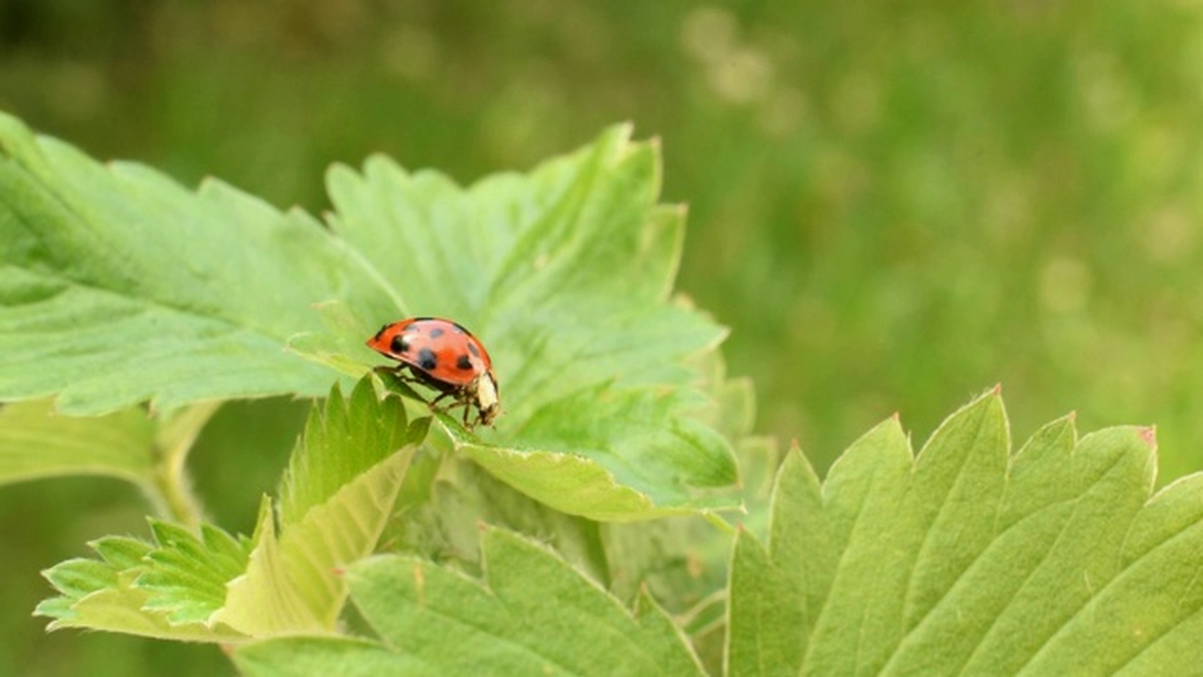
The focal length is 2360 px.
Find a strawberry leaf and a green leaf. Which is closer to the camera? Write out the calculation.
Strawberry leaf: at (264, 563), depth ≈ 10.3 cm
Green leaf: at (561, 320), depth ≈ 12.9 cm
Compare the depths: 10.3 < 12.9
Answer: strawberry leaf
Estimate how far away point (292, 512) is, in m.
0.106
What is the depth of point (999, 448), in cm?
10.3
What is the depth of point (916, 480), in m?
0.104
